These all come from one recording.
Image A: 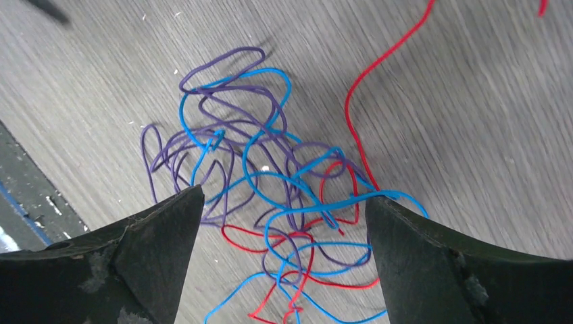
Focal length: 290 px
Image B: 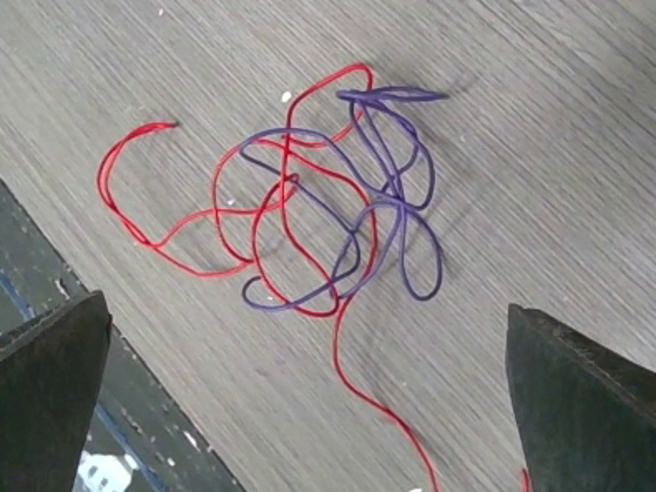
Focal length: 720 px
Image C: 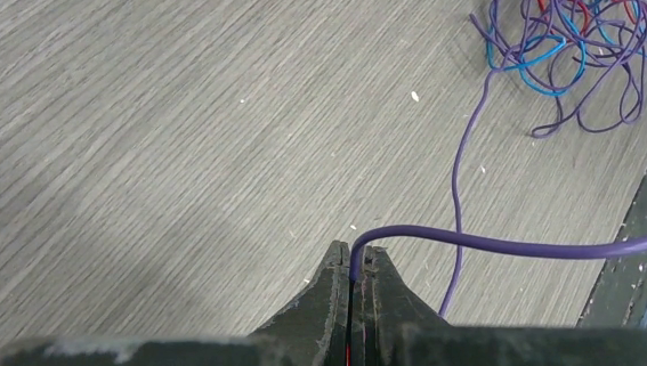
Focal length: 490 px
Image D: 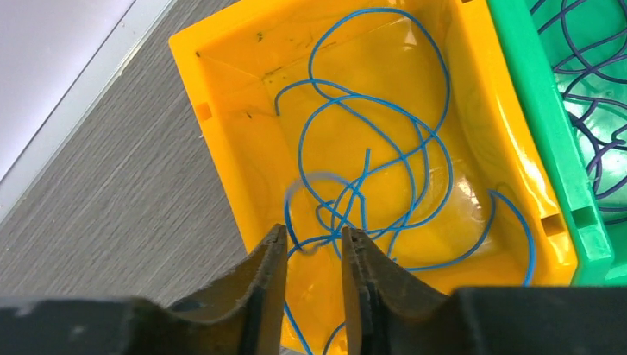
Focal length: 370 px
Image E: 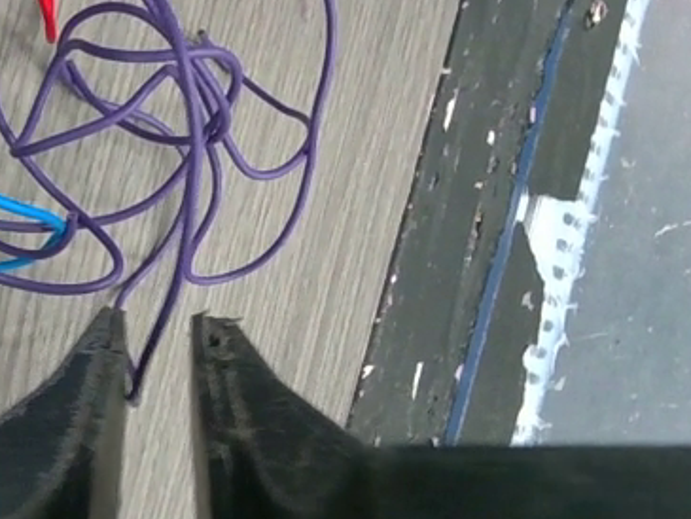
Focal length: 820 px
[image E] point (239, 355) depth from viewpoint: 0.117 m
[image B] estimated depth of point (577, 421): 0.111 m
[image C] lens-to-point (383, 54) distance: 0.258 m
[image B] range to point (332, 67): 0.293 m
